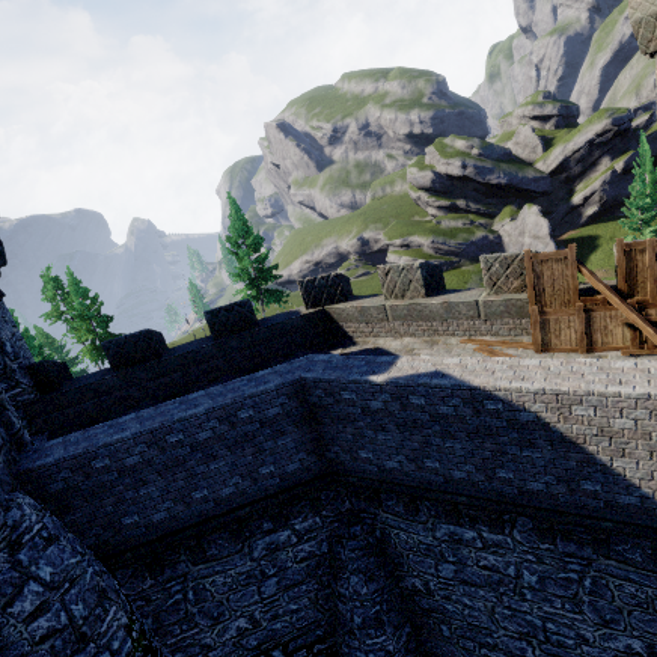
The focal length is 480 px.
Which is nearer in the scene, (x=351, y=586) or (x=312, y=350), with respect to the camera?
(x=351, y=586)

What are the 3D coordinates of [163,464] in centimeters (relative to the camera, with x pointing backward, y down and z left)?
(-1067, 290, 346)

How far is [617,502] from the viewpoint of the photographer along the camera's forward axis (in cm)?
778

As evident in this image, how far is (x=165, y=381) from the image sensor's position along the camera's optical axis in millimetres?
14411

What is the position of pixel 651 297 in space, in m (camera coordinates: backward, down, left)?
(-9.48, -0.65, -6.74)

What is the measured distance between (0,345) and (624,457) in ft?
47.7

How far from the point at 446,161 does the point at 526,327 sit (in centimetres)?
5516

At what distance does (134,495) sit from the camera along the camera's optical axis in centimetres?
1075

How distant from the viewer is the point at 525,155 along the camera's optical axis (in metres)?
64.2

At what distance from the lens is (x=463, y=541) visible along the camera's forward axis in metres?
10.8

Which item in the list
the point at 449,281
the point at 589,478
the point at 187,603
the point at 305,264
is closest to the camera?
the point at 589,478

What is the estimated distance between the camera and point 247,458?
1100cm

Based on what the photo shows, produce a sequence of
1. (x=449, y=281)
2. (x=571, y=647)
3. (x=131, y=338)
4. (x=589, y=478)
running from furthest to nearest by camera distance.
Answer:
(x=449, y=281) > (x=131, y=338) > (x=571, y=647) > (x=589, y=478)

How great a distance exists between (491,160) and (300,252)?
32.7 m

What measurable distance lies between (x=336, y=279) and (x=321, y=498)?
6.16 meters

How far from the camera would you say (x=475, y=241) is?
61.0 m

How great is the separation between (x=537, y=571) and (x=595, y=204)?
6065cm

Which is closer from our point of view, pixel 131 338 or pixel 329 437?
pixel 329 437

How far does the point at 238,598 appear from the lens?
12.7 metres

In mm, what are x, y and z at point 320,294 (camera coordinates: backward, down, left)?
(-14736, -1043, 193)

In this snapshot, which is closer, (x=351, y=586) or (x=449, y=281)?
(x=351, y=586)

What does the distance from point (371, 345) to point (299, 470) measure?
13.7 ft

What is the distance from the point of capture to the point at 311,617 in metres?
13.3
